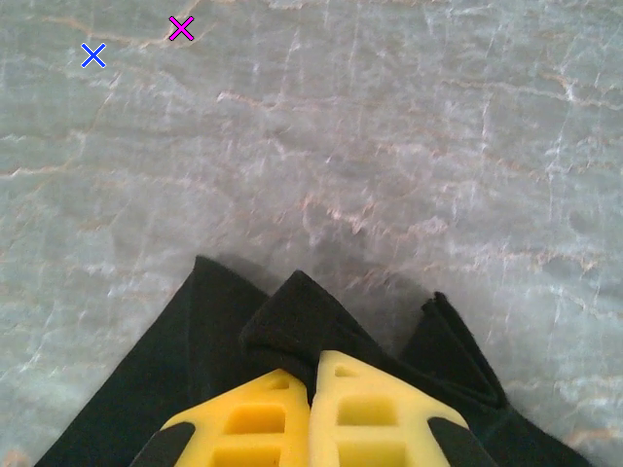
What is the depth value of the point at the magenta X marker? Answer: By my estimate, the point at the magenta X marker is 228 mm from the camera.
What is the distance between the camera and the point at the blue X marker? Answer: From where the picture was taken, the point at the blue X marker is about 232 mm away.
